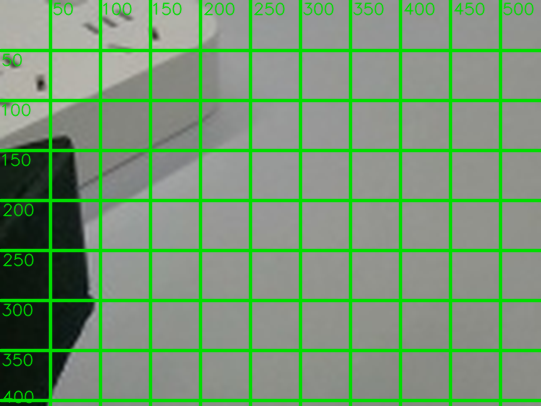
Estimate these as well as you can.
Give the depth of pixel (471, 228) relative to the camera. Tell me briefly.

Close to 23.0 centimetres.

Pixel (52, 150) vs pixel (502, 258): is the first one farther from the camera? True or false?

False.

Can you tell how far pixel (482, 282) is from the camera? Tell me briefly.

Approximately 21.3 centimetres.

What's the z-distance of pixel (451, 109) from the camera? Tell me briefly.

Looks like 27.7 centimetres.

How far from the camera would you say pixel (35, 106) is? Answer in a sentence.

That's 20.5 centimetres.

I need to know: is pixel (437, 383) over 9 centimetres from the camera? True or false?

True.

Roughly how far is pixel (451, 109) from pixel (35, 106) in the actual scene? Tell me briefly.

roughly 15.2 centimetres

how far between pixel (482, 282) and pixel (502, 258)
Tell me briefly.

1.4 centimetres

